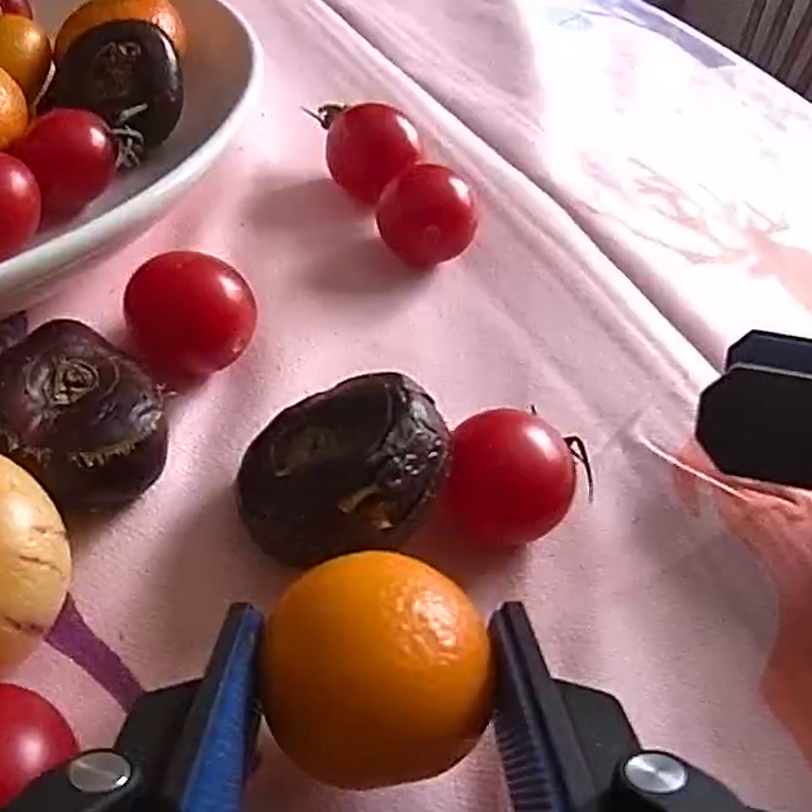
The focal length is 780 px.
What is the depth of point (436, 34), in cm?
33.9
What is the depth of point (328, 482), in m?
0.141
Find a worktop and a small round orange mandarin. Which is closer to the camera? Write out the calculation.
Worktop: at (640, 210), depth: about 26.3 cm
Small round orange mandarin: at (376, 669), depth: about 10.2 cm
Comparison: 10.2 < 26.3
Closer to the camera: small round orange mandarin
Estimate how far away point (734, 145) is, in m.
0.317
